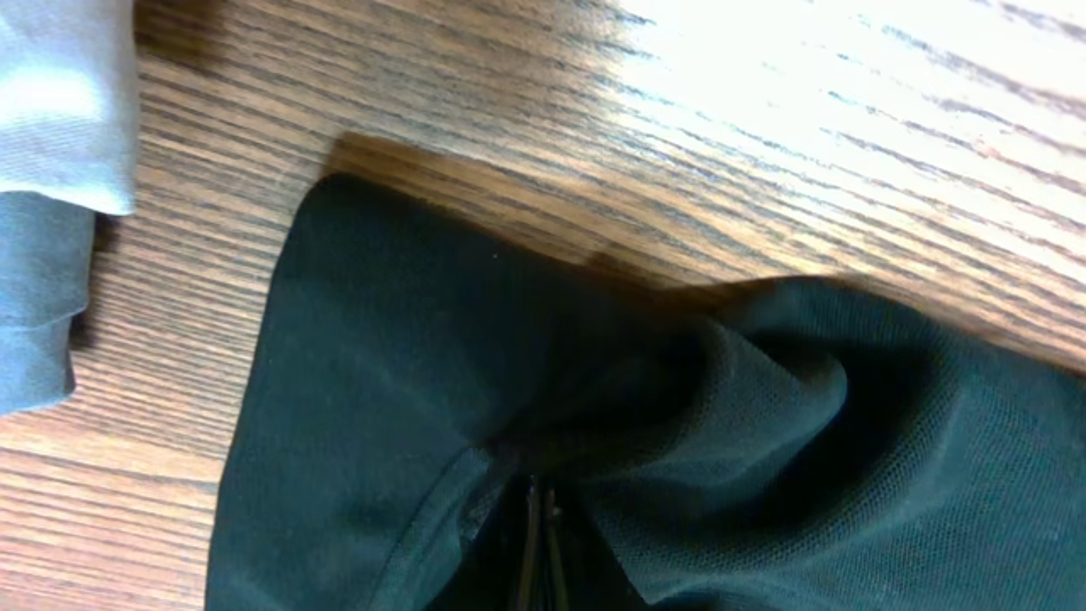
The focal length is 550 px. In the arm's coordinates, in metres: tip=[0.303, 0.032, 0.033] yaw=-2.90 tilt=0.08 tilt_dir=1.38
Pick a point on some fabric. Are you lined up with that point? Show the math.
Fabric: at (805, 455)
Spot straight below the gripper: (546, 384)
Error right in the image ≈ 0.060 m
Error up in the image ≈ -0.016 m
Image right, in the arm's axes = (cos(yaw), sin(yaw)) = (cos(-2.90), sin(-2.90)) = (-0.971, -0.239)
Image up, in the arm's axes = (-sin(yaw), cos(yaw)) = (0.239, -0.971)
Move = error right × image right + error up × image up = 0.060 × (-0.971, -0.239) + (-0.016) × (0.239, -0.971) = (-0.062, 0.001) m
New position = tip + move = (0.303, 0.032) + (-0.062, 0.001) = (0.241, 0.033) m
Length of the move = √((-0.062)² + 0.001²) = 0.062 m
Lined up (within 0.02 m)? 0.062 ≥ 0.02, so no
